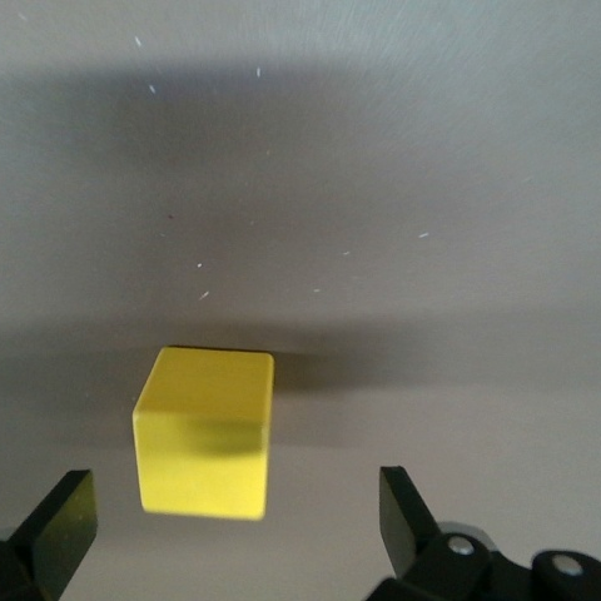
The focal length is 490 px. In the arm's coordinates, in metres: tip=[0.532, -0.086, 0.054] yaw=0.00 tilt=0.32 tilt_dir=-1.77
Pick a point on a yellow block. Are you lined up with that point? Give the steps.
Yellow block: at (200, 413)
Spot straight below the gripper: (244, 436)
Error right in the image ≈ -0.017 m
Error up in the image ≈ 0.008 m
Image right, in the arm's axes = (cos(yaw), sin(yaw)) = (cos(0.00), sin(0.00)) = (1.000, 0.000)
Image up, in the arm's axes = (-sin(yaw), cos(yaw)) = (0.000, 1.000)
Move = error right × image right + error up × image up = -0.017 × (1.000, 0.000) + 0.008 × (0.000, 1.000) = (-0.017, 0.008) m
New position = tip + move = (0.532, -0.086) + (-0.017, 0.008) = (0.515, -0.078) m
Distance to move = √((-0.017)² + 0.008²) = 0.019 m
Lined up (within 0.02 m)? 0.019 < 0.02, so yes
